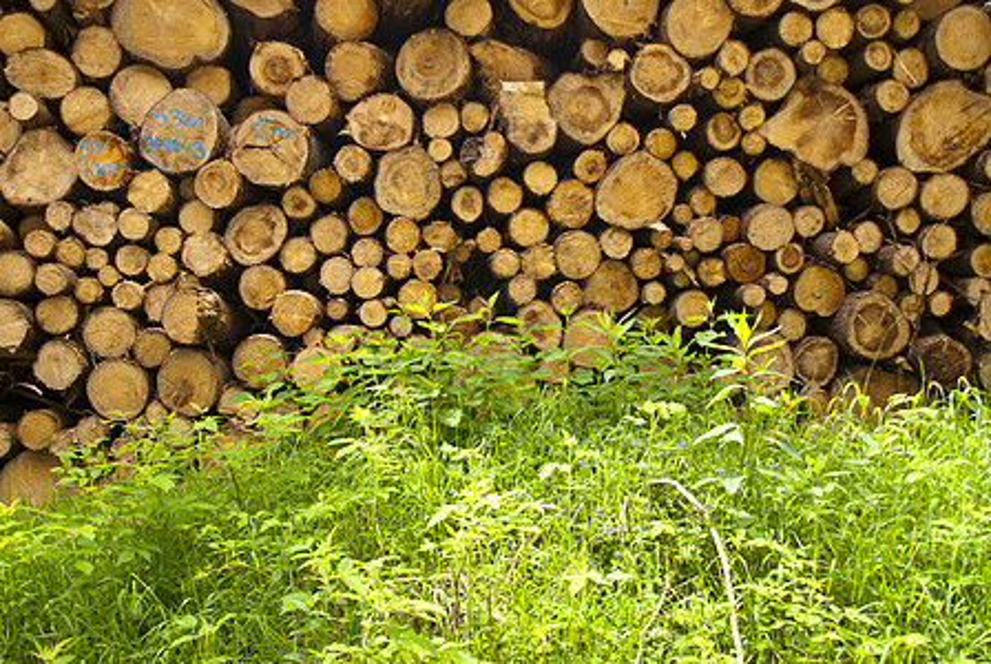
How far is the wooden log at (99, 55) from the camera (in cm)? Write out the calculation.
Edges: (96, 25), (96, 80)
True size ~ 25.0 cm
Size in the image = 80 - 25 = 55 px
Focal length ~ 640 px
Distance from the camera = focal length * true size / size in the image = 640 * 25.0 / 55 = 290.9 cm
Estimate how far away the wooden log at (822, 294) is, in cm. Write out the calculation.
Edges: (792, 291), (846, 291)
True size ~ 24.8 cm
Size in the image = 846 - 792 = 54 px
Distance from the camera = focal length * true size / size in the image = 640 * 24.8 / 54 = 293.9 cm
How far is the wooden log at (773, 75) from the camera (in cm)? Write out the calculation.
Edges: (772, 47), (772, 103)
True size ~ 24.7 cm
Size in the image = 103 - 47 = 56 px
Distance from the camera = focal length * true size / size in the image = 640 * 24.7 / 56 = 282.3 cm
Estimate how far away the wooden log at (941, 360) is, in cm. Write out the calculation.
Edges: (909, 358), (972, 358)
True size ~ 29.4 cm
Size in the image = 972 - 909 = 63 px
Distance from the camera = focal length * true size / size in the image = 640 * 29.4 / 63 = 298.7 cm
